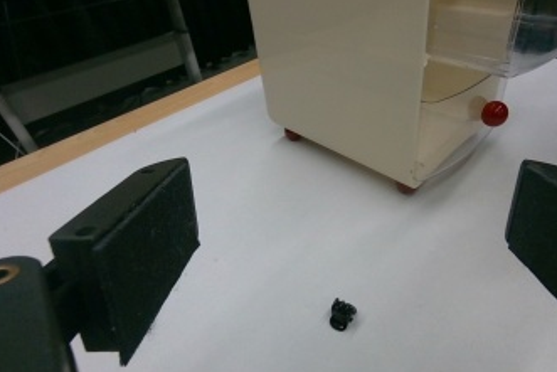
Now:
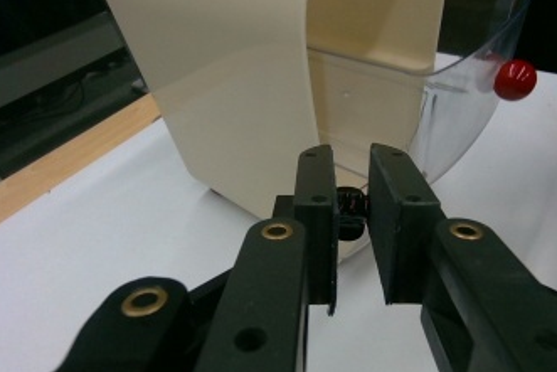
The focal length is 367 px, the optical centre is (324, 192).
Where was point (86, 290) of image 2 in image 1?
hidden
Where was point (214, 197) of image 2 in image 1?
[288, 143]
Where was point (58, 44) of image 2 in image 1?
[127, 56]
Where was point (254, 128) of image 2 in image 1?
[360, 34]
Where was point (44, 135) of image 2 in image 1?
hidden
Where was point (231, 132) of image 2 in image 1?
[332, 46]
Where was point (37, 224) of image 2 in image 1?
[125, 154]
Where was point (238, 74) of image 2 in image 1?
out of view
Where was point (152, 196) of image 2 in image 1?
[229, 139]
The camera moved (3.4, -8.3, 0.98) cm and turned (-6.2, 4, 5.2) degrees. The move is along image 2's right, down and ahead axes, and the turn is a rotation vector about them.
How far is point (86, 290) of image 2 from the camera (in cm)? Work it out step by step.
Same point in image 1: hidden, so can't triangulate
Depth: about 26.8 cm
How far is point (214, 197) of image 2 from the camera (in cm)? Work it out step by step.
Same point in image 1: (288, 143)
Lens distortion: small
Without the rotation = (288, 143) rotated by (6.2, -4, -5.2) degrees = (255, 106)
Parallax in y = 106 - 197 = -91 px
Pixels from centre = 106 - 192 = -86 px
Depth = (focal length * move down - pixels from centre * move ahead) / parallax = (367 * (-8.3) - (-86) * 0.98) / (-91) = (-3046.1 - (-84.28)) / (-91) = -2961.82 / (-91) = 32.5 cm
